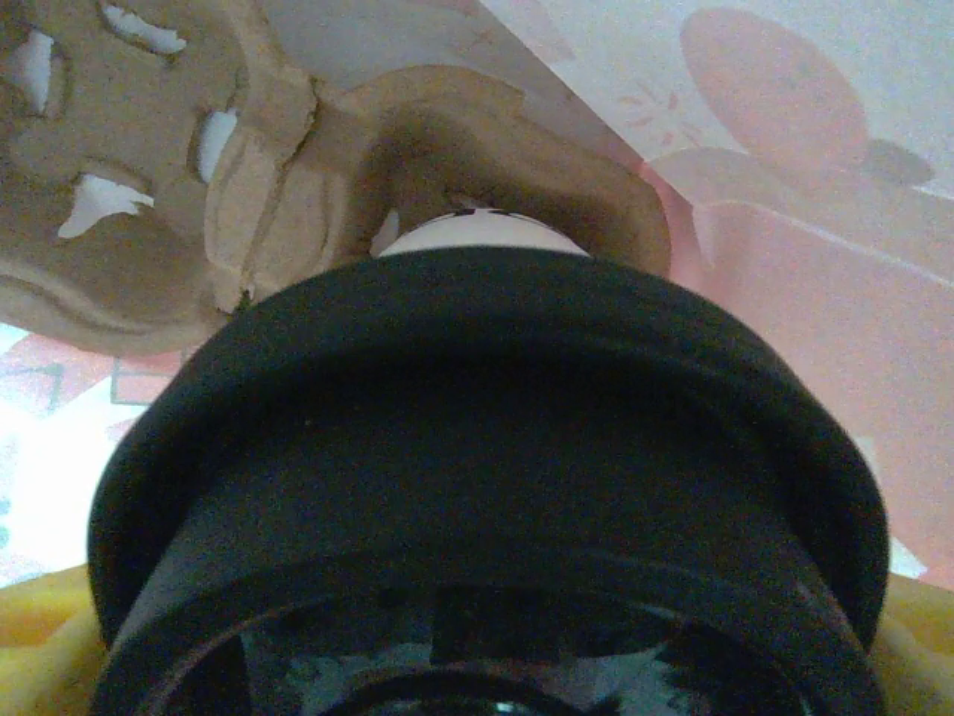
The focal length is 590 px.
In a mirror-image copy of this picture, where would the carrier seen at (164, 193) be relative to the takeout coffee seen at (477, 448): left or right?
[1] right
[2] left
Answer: [1] right
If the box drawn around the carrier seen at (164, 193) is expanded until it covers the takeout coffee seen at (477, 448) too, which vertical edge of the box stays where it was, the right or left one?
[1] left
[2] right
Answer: [1] left
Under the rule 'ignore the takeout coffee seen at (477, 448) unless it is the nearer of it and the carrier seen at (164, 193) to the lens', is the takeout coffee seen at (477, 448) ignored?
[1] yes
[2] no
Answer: [2] no
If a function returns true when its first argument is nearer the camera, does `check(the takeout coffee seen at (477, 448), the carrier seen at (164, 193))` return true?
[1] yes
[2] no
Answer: [1] yes
